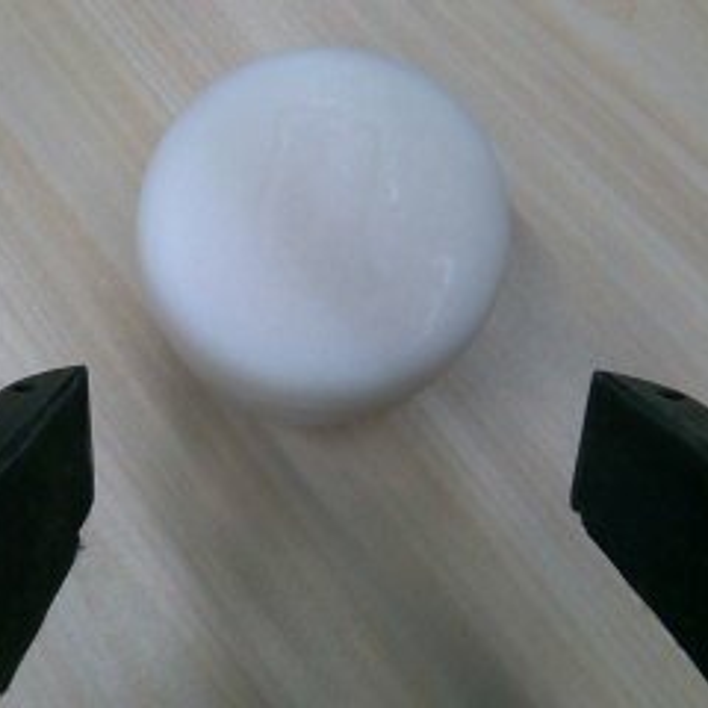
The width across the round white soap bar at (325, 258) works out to 6cm.
